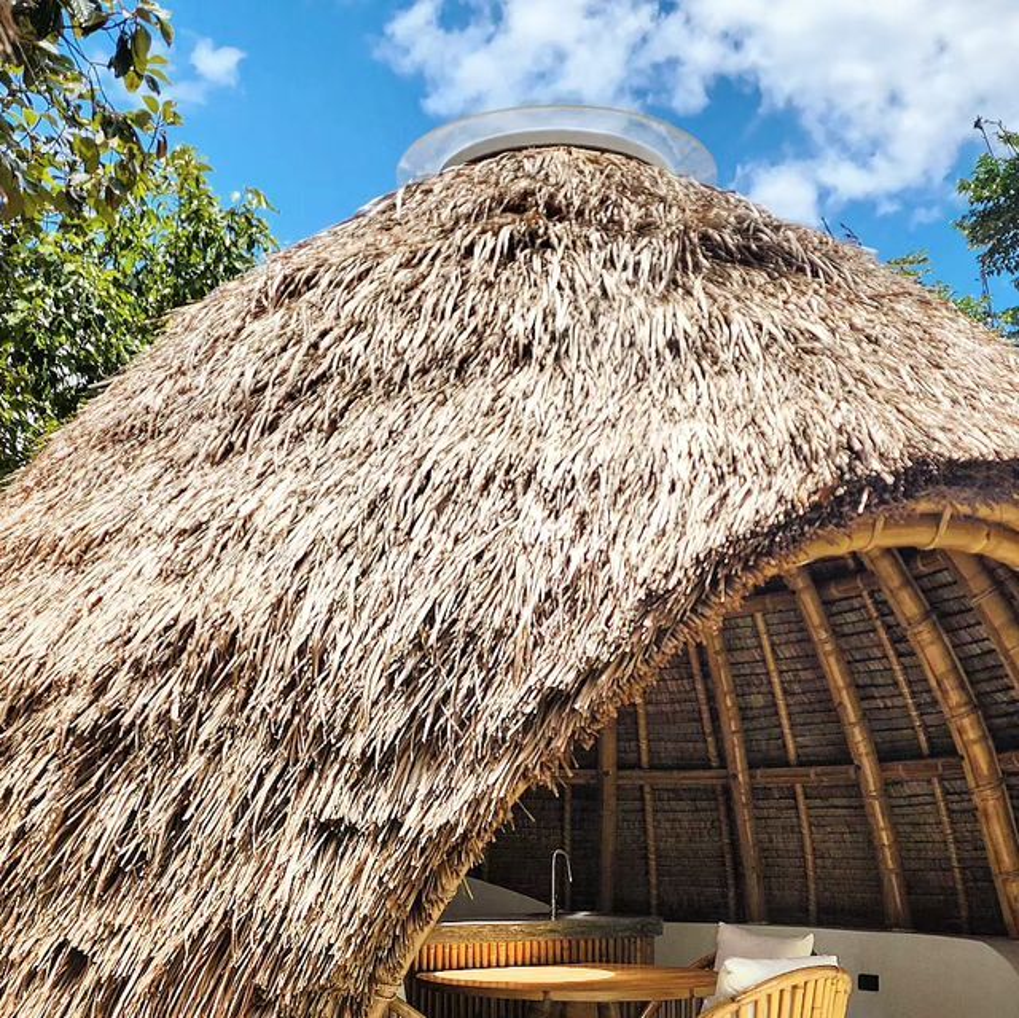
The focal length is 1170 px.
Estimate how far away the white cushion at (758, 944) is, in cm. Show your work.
Opposite edges: (716, 946), (814, 952)
Actual span ≈ 38.3 cm
Apparent span = √((814 - 716)² + (952 - 946)²) = 98 px
Depth = focal length × actual span / apparent span = 1170 × 38.3 / 98 = 457.3 cm
